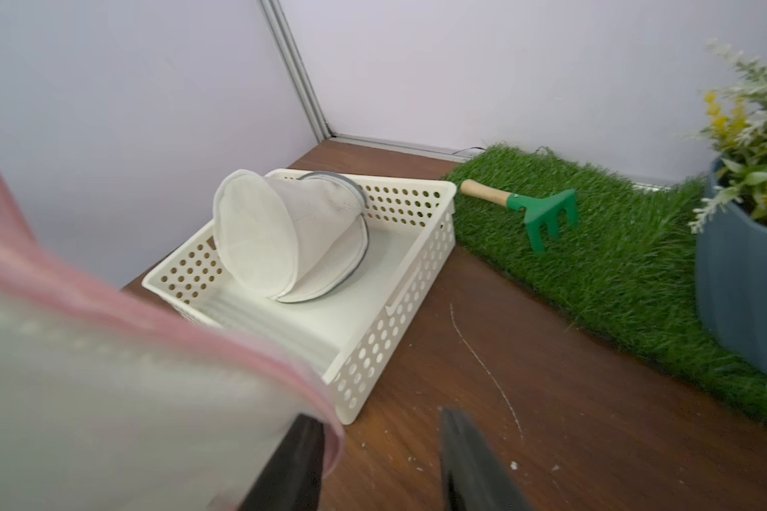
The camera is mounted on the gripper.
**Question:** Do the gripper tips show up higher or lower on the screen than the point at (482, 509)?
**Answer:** higher

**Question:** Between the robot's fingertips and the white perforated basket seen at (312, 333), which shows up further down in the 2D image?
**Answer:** the robot's fingertips

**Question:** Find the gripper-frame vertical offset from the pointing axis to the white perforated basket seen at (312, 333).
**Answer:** 194 mm down

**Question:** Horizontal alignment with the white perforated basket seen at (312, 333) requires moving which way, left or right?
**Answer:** left

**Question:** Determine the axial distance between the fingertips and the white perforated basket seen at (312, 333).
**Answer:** approx. 259 mm

